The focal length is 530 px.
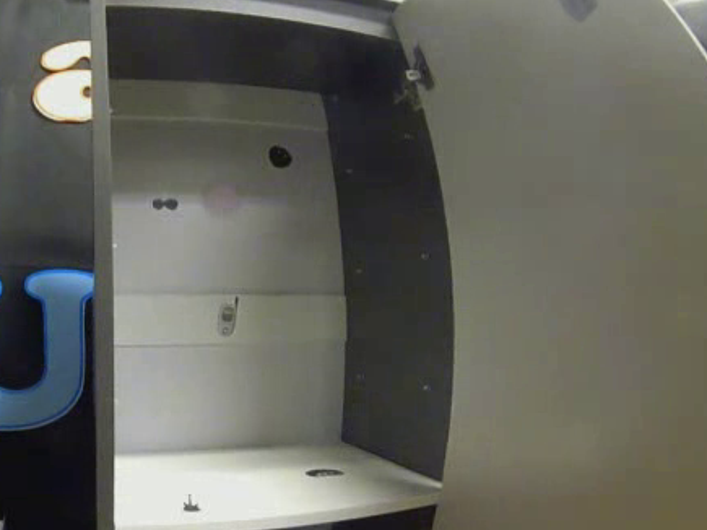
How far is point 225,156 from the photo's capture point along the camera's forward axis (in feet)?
2.446

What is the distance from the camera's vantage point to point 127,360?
2.033 feet

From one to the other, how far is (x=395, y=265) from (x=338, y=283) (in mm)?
148

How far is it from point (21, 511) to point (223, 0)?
906mm

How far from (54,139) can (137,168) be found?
0.891 ft

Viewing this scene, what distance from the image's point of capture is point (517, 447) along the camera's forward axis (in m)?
0.443

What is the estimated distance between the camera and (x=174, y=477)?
1.688ft

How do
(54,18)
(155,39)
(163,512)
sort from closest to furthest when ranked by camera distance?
(163,512), (155,39), (54,18)

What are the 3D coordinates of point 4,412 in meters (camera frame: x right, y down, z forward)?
(-0.534, 0.266, 0.646)

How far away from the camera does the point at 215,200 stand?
0.723 m

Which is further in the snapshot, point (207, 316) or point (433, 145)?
point (207, 316)

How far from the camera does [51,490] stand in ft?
2.178

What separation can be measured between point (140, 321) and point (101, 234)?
306 millimetres

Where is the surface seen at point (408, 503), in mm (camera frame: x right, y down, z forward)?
(81, 262, 495)

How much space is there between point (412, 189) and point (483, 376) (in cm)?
26.2

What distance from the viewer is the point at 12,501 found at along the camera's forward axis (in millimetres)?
625

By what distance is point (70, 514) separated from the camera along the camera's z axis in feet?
2.208

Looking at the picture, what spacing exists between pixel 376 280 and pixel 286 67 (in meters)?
0.356

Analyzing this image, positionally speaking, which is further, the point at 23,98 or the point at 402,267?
the point at 23,98

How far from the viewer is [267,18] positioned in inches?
21.19

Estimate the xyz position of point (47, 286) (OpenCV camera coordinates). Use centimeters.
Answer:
(-48.1, 3.4, 72.0)

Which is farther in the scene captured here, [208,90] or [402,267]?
[208,90]

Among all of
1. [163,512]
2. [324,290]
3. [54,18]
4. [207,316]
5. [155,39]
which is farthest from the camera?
[54,18]
